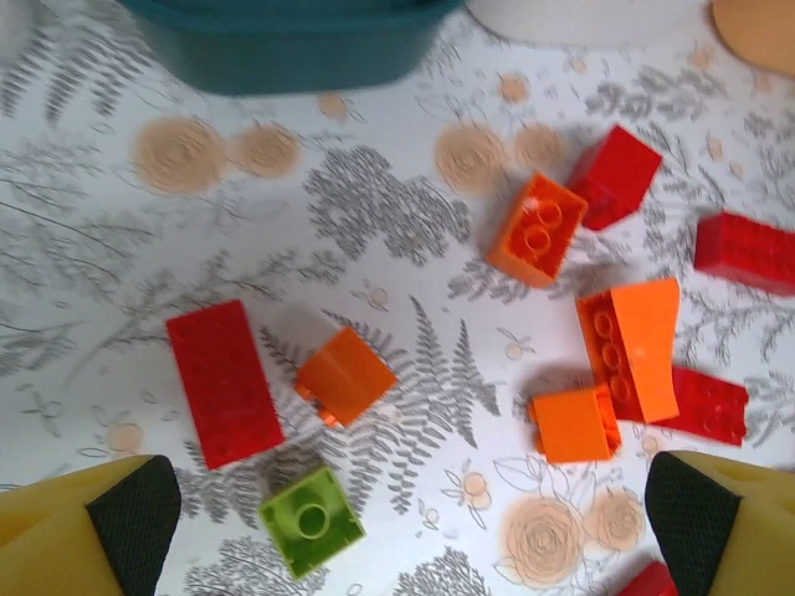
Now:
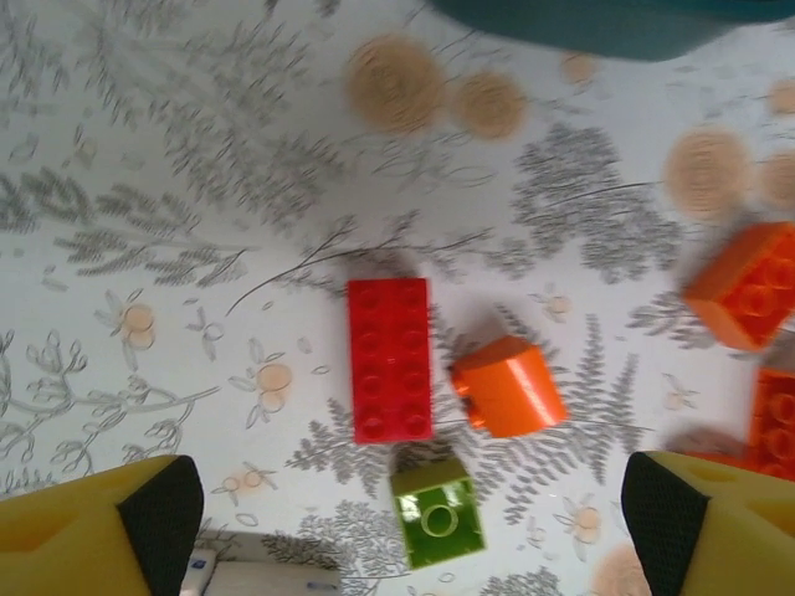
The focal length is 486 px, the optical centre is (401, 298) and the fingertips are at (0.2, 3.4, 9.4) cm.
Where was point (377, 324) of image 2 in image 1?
[201, 352]
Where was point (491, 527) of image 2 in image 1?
[382, 521]
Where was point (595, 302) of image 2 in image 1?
[412, 284]
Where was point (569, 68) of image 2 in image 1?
[325, 106]
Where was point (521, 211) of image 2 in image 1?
[319, 227]
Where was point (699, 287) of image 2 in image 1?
[496, 247]
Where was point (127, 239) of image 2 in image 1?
out of view
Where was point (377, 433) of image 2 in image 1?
[225, 453]
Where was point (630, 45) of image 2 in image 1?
[363, 74]
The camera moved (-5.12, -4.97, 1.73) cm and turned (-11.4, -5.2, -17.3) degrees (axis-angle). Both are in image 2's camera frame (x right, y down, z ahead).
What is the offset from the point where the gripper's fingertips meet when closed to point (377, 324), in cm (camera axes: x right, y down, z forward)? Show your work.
In image 1: (201, 352)
Lens distortion: small
Without the rotation = (201, 352) rotated by (11.4, 5.2, 17.3) degrees = (256, 202)
Parallax in y = 202 - 324 = -122 px
Pixels from centre = 202 - 298 = -96 px
Depth = (focal length × move down - pixels from centre × move ahead) / parallax = (486 × (-4.97) - (-96) × 1.73) / (-122) = (-2415.42 - (-166.08)) / (-122) = -2249.34 / (-122) = 18.4 cm
Right of the camera = (x - centre x) × depth / focal length = (377 - 401) × 18.4 / 486 = -0.9 cm
Down from the camera = (y - centre y) × depth / focal length = (324 - 298) × 18.4 / 486 = 1.0 cm
From the fingertips = (right, down, depth) - fingertips = (-0.9, 1.0, 18.4) - (0.2, 3.4, 9.4) = (-1.1, -2.4, 9.0) cm
Between the fingers? no
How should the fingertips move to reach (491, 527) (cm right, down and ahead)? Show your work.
In image 1: (382, 521)
Lens distortion: small
Without the rotation = (382, 521) rotated by (11.4, 5.2, 17.3) degrees = (378, 405)
Parallax in y = 405 - 527 = -122 px
Pixels from centre = 405 - 298 = 107 px
Depth = (focal length × move down - pixels from centre × move ahead) / parallax = (486 × (-4.97) - 107 × 1.73) / (-122) = (-2415.42 - 185.11) / (-122) = -2600.53 / (-122) = 21.3 cm
Right of the camera = (x - centre x) × depth / focal length = (491 - 401) × 21.3 / 486 = 3.9 cm
Down from the camera = (y - centre y) × depth / focal length = (527 - 298) × 21.3 / 486 = 10.0 cm
From the fingertips = (right, down, depth) - fingertips = (3.9, 10.0, 21.3) - (0.2, 3.4, 9.4) = (3.7, 6.6, 11.9) cm
Between the fingers? no
